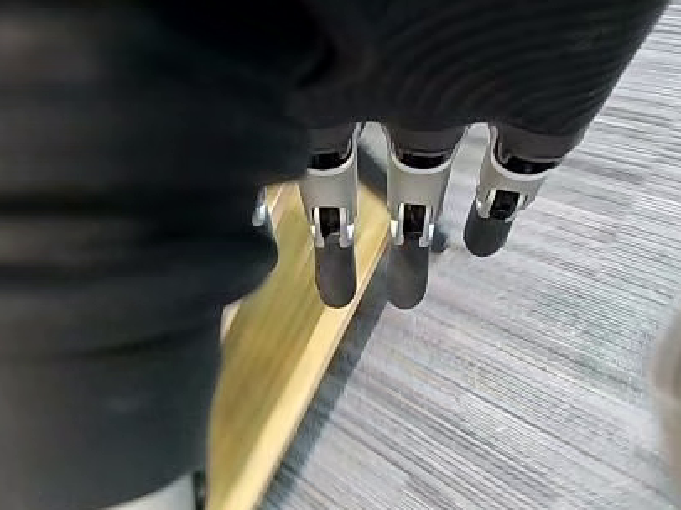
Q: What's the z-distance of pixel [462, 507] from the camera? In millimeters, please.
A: 556 millimeters
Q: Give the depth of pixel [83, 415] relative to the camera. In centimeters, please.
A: 5.1 centimeters
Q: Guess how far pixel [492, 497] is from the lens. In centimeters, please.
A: 54.3 centimeters
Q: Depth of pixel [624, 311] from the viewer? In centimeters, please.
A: 53.3 centimeters
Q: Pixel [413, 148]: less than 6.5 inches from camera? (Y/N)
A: Y
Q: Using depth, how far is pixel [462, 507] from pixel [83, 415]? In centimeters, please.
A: 60.1 centimeters
